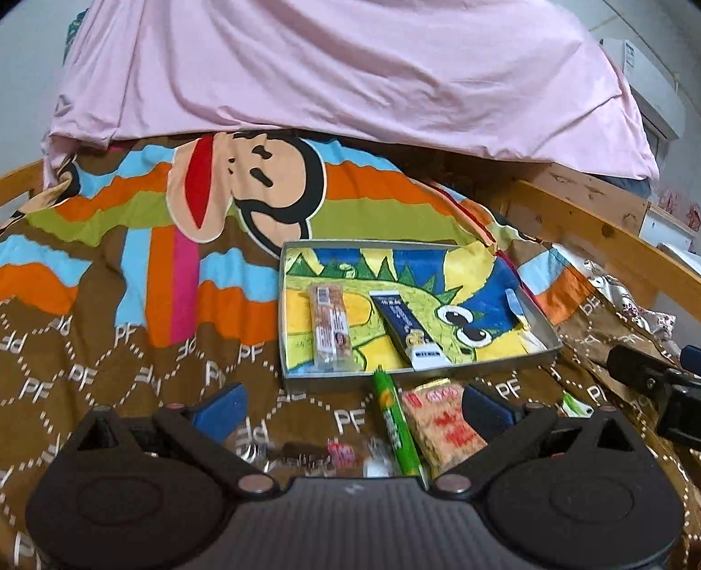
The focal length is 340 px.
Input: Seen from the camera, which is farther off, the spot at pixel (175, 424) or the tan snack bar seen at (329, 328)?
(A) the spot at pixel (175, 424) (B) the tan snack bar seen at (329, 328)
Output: B
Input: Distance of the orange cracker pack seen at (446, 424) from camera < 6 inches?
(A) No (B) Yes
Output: A
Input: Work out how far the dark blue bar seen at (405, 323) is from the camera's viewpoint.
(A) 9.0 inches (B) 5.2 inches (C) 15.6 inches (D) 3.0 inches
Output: C
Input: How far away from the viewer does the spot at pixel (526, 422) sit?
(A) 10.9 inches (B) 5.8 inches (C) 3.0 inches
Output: C
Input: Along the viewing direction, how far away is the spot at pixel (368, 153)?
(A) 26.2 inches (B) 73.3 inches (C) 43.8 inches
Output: A
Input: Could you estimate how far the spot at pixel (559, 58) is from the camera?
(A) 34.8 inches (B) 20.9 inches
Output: B
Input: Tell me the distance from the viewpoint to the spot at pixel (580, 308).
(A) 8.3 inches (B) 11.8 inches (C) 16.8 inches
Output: C
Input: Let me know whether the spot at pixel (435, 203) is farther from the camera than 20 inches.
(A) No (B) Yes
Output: B
